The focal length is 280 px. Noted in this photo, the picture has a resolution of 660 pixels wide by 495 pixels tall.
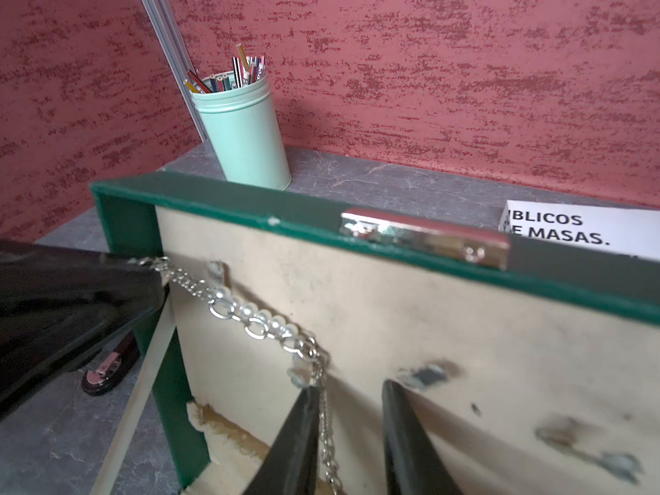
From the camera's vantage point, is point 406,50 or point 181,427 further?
point 406,50

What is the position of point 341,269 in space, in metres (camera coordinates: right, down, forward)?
(0.004, 0.006, 0.087)

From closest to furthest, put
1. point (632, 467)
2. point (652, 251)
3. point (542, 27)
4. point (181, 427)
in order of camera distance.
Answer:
1. point (632, 467)
2. point (181, 427)
3. point (652, 251)
4. point (542, 27)

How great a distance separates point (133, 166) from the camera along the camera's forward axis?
61.2cm

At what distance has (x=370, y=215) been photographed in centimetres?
6.0

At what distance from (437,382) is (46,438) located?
33.9cm

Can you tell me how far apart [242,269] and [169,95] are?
697 mm

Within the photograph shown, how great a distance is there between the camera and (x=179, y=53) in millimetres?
605

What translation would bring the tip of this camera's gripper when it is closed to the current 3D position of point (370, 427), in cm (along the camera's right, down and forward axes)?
(0.9, 1.5, 0.9)

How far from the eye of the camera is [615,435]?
2.56 inches

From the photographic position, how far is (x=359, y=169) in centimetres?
49.0

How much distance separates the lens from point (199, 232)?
4.41 inches

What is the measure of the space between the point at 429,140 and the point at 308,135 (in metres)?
0.252

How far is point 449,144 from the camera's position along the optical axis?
44.9 cm

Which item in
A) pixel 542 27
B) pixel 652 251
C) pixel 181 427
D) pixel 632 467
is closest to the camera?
pixel 632 467

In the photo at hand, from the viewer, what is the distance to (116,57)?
54.0 centimetres

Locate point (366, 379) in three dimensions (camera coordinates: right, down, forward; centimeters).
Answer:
(1.3, 4.3, 9.8)

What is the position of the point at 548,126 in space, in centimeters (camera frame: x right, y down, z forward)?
(30.6, -15.8, 36.5)

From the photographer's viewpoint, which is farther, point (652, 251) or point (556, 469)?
point (652, 251)

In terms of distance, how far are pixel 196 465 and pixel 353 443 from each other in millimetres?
115

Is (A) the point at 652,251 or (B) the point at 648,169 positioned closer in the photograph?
(A) the point at 652,251

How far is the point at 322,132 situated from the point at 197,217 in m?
0.500

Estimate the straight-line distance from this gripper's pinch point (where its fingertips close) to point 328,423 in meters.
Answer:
0.029

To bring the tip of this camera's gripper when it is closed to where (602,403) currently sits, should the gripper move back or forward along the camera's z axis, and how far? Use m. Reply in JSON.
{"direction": "back", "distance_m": 0.032}

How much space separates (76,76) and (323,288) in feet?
2.170

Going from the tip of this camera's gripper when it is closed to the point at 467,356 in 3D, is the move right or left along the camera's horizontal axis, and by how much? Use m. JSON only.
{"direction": "right", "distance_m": 0.032}

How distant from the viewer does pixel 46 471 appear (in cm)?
23.6
